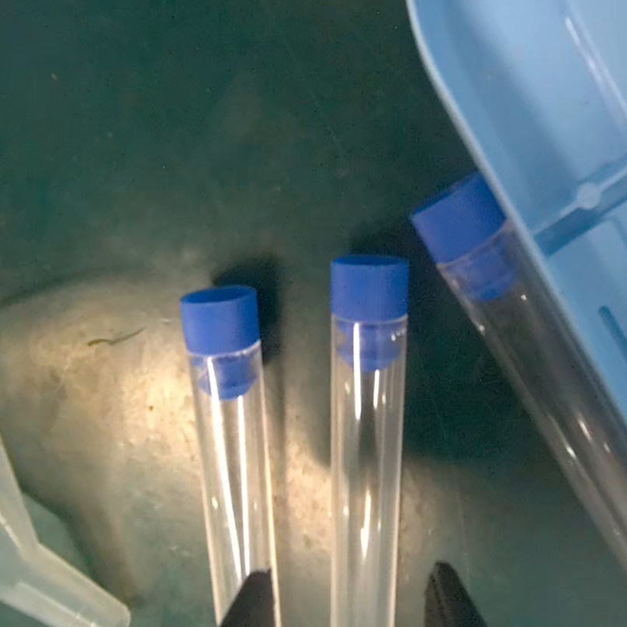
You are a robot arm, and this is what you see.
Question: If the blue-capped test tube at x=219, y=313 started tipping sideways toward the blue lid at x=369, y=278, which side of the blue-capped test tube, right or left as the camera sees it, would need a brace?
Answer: right

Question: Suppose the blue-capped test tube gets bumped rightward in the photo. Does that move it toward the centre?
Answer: yes

